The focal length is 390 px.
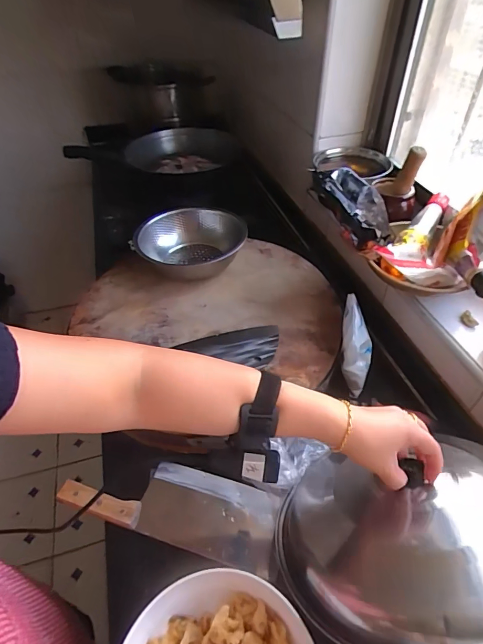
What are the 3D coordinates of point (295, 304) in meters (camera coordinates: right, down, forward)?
(0.101, -0.032, 0.735)

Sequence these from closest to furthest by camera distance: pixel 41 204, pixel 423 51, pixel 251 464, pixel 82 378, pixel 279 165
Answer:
pixel 82 378, pixel 251 464, pixel 423 51, pixel 279 165, pixel 41 204

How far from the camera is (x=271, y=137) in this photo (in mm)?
1188

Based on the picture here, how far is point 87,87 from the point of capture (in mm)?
1364

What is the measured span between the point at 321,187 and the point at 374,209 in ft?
0.318

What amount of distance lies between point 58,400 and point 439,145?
1053mm

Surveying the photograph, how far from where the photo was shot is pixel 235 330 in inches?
27.22

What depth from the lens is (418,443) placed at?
15.31 inches

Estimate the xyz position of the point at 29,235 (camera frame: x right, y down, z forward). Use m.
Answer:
(-0.995, -0.406, 1.832)

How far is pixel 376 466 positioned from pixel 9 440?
1509 millimetres

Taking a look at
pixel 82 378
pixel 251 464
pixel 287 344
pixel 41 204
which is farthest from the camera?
pixel 41 204

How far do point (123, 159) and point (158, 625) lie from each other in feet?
3.170

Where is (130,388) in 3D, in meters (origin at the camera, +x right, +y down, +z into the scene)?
(-0.088, 0.053, 0.311)

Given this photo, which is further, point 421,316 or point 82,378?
point 421,316

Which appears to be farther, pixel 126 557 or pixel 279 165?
pixel 279 165

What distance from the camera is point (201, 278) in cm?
77.6

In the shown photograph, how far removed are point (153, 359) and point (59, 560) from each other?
4.120 ft

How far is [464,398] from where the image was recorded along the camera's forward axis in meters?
0.597

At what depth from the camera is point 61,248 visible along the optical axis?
1.842 meters

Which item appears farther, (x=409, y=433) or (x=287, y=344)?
(x=287, y=344)

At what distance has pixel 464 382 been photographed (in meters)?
0.596

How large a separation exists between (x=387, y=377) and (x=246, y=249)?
396 millimetres

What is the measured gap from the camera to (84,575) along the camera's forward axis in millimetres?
1201
